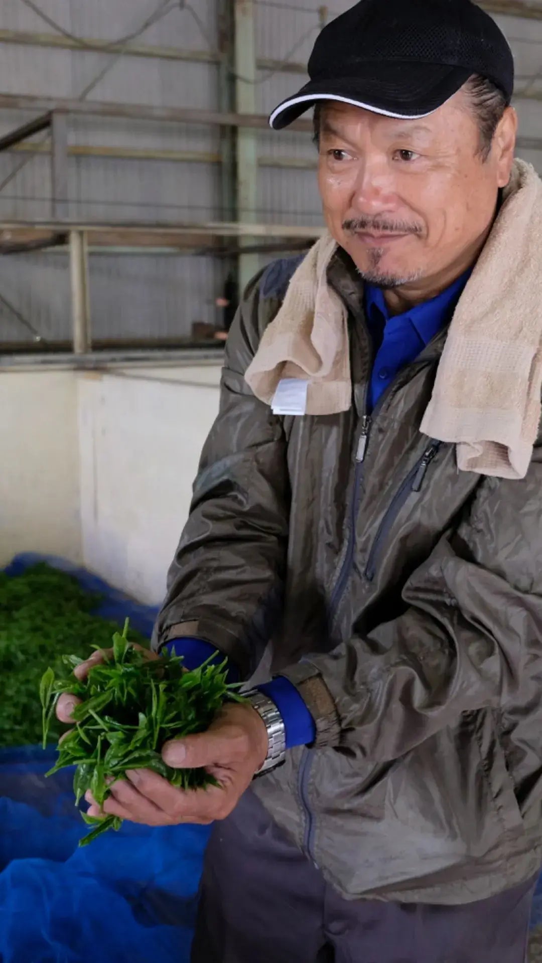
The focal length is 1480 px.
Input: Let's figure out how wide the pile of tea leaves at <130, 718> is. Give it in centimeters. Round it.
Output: approx. 16 centimeters
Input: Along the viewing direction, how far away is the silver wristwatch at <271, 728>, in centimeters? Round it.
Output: approx. 145 centimeters
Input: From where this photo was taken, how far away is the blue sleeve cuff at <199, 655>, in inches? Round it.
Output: approx. 62 inches
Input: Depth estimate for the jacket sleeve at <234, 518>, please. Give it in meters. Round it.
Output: approx. 1.66 meters
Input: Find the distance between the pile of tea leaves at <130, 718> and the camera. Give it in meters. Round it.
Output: approx. 1.44 meters
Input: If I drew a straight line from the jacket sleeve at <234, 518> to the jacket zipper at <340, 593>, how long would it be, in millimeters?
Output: approx. 163 millimeters
